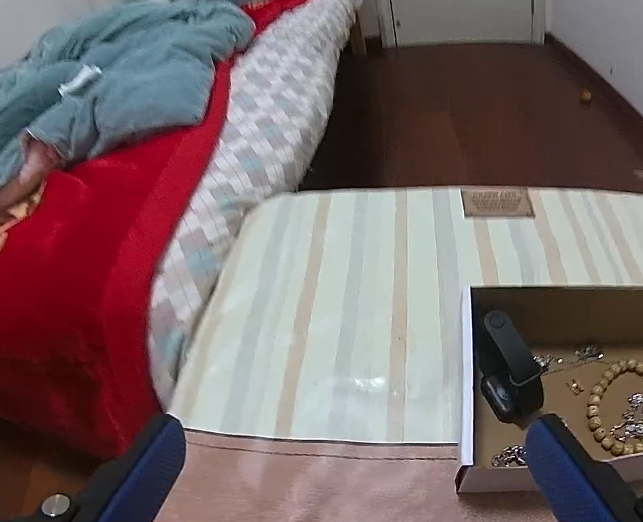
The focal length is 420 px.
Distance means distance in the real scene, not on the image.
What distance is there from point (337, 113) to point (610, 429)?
1572 millimetres

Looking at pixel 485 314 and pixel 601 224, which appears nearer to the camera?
pixel 485 314

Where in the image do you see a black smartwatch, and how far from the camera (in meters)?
(507, 371), 0.240 meters

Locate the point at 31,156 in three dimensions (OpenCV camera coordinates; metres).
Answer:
(-0.516, -0.196, 0.595)

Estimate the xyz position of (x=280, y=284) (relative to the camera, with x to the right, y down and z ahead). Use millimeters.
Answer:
(-39, 22, 397)

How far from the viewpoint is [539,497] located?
0.215m

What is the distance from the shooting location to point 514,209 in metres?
0.402

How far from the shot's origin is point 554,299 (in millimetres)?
253

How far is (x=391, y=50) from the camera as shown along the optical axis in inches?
82.41

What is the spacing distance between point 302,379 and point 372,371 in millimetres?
56

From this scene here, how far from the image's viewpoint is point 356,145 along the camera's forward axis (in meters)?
1.419

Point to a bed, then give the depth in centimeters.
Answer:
(30, 269), 41.7 centimeters

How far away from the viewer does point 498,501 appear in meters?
0.221

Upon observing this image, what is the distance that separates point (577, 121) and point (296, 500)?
162.5 cm

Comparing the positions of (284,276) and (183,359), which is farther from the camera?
(284,276)

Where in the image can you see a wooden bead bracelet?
(596, 412)

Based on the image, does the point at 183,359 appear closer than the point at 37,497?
Yes

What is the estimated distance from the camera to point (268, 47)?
84.5 centimetres

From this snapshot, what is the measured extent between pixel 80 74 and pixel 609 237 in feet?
3.082

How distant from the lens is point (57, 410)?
455 millimetres
